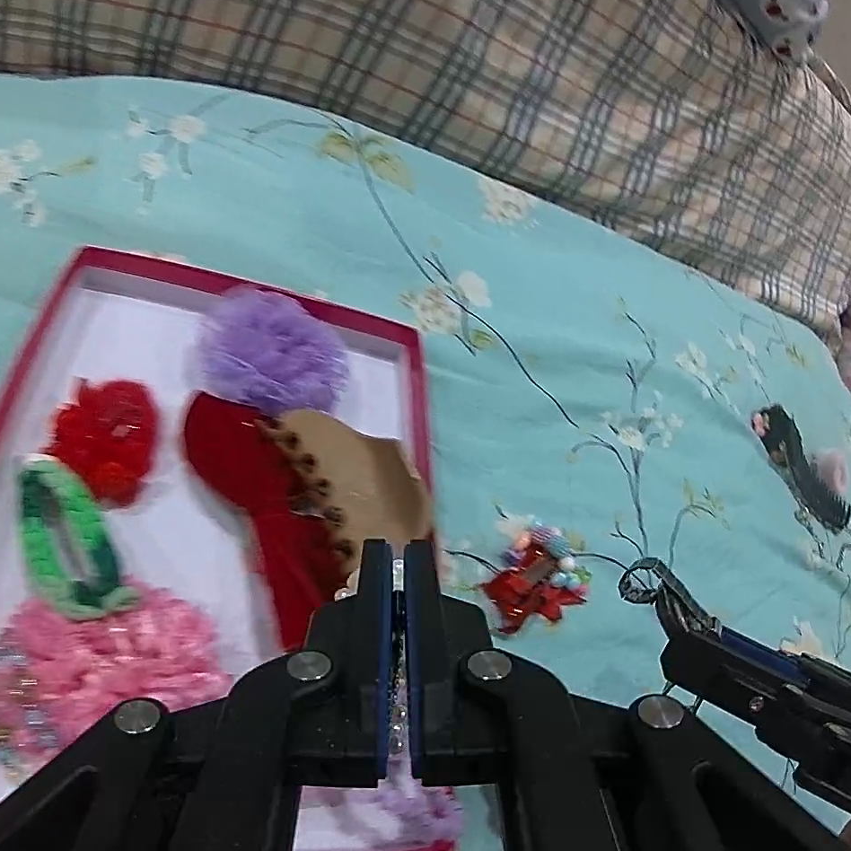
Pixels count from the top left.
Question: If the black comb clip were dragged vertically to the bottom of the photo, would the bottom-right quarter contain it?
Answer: Yes

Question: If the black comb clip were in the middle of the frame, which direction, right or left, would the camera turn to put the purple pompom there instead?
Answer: Left

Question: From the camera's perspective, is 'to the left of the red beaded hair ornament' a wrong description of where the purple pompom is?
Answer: No

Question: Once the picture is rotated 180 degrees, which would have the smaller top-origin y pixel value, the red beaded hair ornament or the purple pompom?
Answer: The red beaded hair ornament

